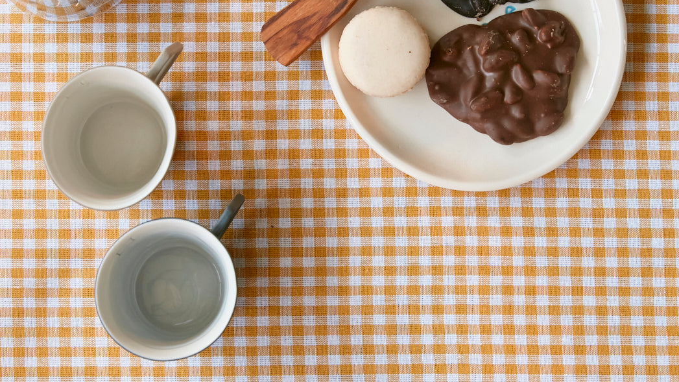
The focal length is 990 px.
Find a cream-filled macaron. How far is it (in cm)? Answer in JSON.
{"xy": [383, 51], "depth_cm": 48.8}
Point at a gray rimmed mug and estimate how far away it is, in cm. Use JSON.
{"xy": [111, 133], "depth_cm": 50.6}
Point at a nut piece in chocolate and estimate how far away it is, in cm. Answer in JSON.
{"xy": [506, 74], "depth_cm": 50.2}
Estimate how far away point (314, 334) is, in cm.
52.5
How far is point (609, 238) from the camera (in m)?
0.53
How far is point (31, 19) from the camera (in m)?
0.52
